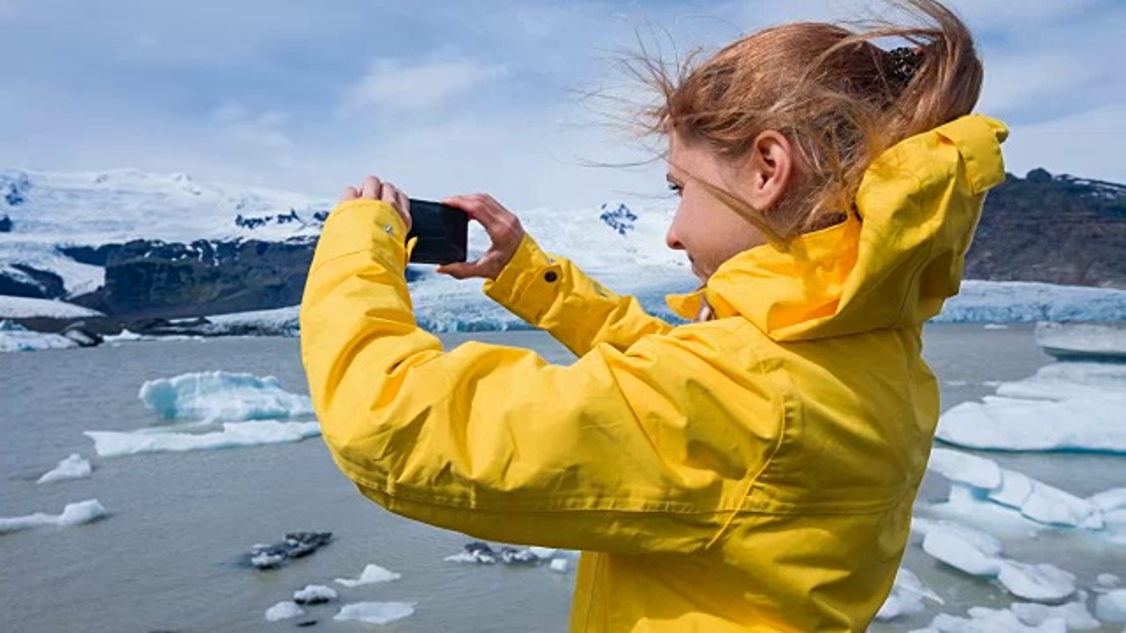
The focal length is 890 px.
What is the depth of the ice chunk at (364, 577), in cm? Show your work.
Opposite edges: (335, 582), (398, 572)
Actual span ≈ 30.4 cm
Apparent span = √((398 − 335)² + (582 − 572)²) = 64 px
Depth = focal length × actual span / apparent span = 890 × 30.4 / 64 = 422.8 cm
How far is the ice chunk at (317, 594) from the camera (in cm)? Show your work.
Opposite edges: (292, 595), (337, 594)
Actual span ≈ 19.7 cm
Apparent span = √((337 − 292)² + (595 − 594)²) = 45 px
Depth = focal length × actual span / apparent span = 890 × 19.7 / 45 = 389.6 cm
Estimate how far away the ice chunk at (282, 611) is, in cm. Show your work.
Opposite edges: (264, 614), (303, 607)
Actual span ≈ 16.6 cm
Apparent span = √((303 − 264)² + (614 − 607)²) = 40 px
Depth = focal length × actual span / apparent span = 890 × 16.6 / 40 = 369.4 cm
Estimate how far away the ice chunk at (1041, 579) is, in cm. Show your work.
Opposite edges: (997, 578), (1076, 586)
Actual span ≈ 35.1 cm
Apparent span = √((1076 − 997)² + (586 − 578)²) = 79 px
Depth = focal length × actual span / apparent span = 890 × 35.1 / 79 = 395.4 cm
